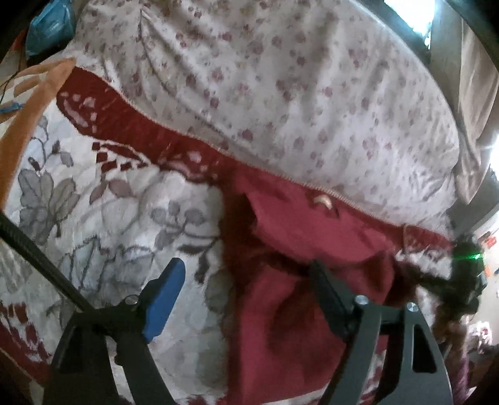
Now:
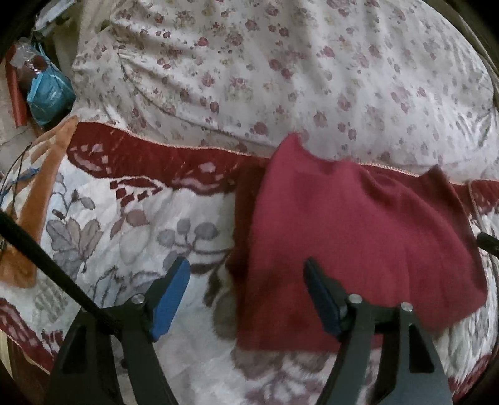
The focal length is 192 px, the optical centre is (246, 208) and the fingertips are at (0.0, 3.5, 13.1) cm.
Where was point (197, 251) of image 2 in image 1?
[187, 233]
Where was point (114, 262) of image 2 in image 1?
[95, 230]
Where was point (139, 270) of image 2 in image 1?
[133, 245]
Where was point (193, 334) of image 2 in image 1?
[186, 309]
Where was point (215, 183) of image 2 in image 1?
[199, 173]
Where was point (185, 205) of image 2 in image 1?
[175, 188]
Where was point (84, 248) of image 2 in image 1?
[57, 209]
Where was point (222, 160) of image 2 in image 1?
[205, 153]
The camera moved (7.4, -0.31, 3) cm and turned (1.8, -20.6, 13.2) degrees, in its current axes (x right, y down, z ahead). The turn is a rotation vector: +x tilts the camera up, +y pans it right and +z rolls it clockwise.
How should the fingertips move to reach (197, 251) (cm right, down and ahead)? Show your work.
In image 1: (187, 233)
Lens distortion: small
With the camera's turn undone = (187, 233) rotated by (-1.8, 20.6, -13.2) degrees = (265, 243)
Disparity in x = 265 − 197 = 68 px
Pixels from centre = 265 − 246 = 19 px
Depth = (focal length × move right − pixels from centre × move ahead) ÷ disparity = (192 × 7.4 − 19 × 3) ÷ 68 = (1420.8 − 57) ÷ 68 = 1363.8 ÷ 68 = 20.1 cm
Right of the camera ≈ -5.3 cm
Down from the camera ≈ 4.6 cm
Offset = (right, down, depth) − fingertips = (-5.3, 4.6, 20.1) − (0.0, 3.5, 13.1) = (-5.3, 1.1, 7.0) cm
Between the fingers? no
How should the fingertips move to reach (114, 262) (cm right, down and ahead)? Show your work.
In image 1: (95, 230)
Lens distortion: large, but it has little effect on this depth
With the camera's turn undone = (95, 230) rotated by (-1.8, 20.6, -13.2) degrees = (192, 253)
Disparity in x = 192 − 114 = 78 px
Pixels from centre = 192 − 246 = -54 px
Depth = (focal length × move right − pixels from centre × move ahead) ÷ disparity = (192 × 7.4 − (-54) × 3) ÷ 78 = (1420.8 − (-162)) ÷ 78 = 1582.8 ÷ 78 = 20.3 cm
Right of the camera ≈ -17.6 cm
Down from the camera ≈ 7.1 cm
Offset = (right, down, depth) − fingertips = (-17.6, 7.1, 20.3) − (0.0, 3.5, 13.1) = (-17.6, 3.6, 7.2) cm
Between the fingers? no
